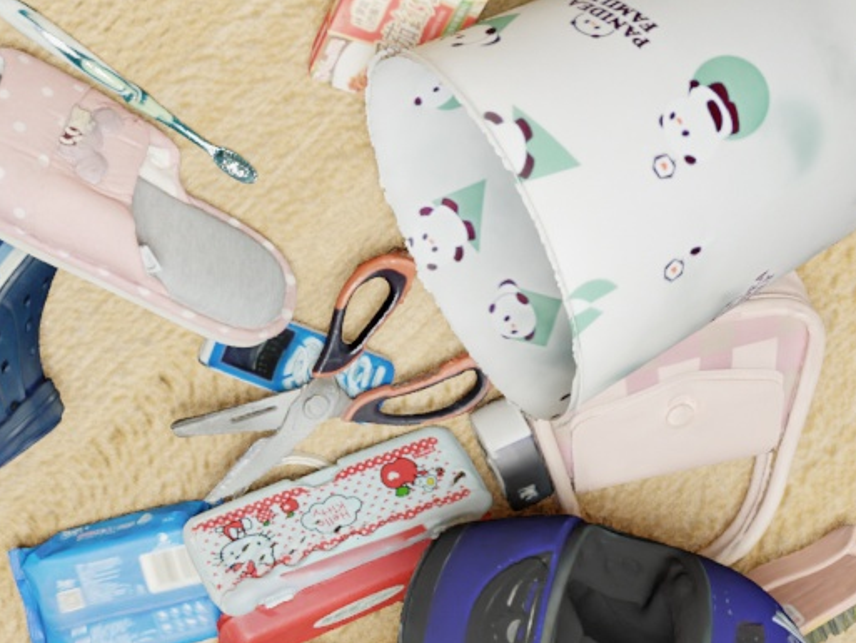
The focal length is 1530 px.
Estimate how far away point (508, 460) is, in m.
1.004
